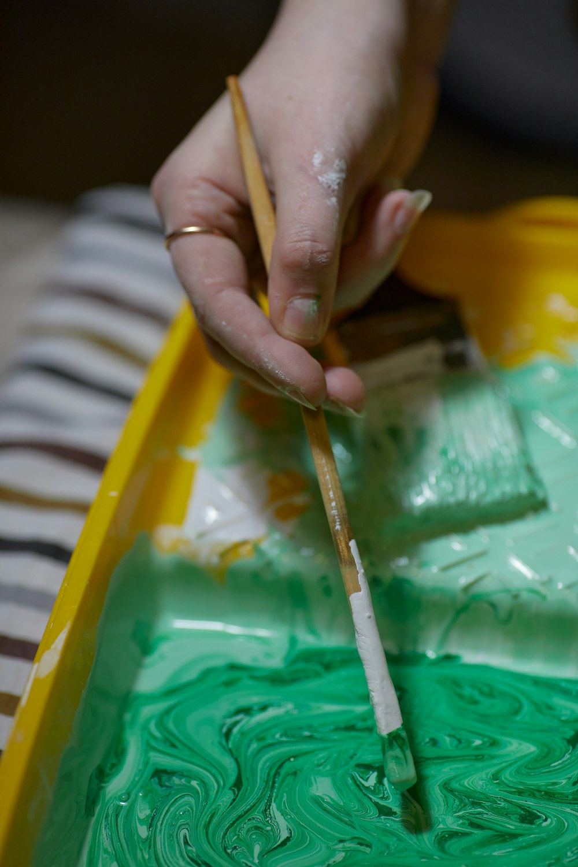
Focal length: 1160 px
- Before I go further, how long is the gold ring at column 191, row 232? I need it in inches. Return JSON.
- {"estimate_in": 0.7}
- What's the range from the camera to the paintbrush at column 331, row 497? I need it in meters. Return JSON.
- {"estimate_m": 0.308}
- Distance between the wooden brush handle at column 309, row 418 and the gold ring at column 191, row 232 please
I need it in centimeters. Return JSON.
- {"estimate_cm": 6.7}
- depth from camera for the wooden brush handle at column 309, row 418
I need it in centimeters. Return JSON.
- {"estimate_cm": 31.5}
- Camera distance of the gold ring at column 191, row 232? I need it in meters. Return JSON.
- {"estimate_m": 0.337}
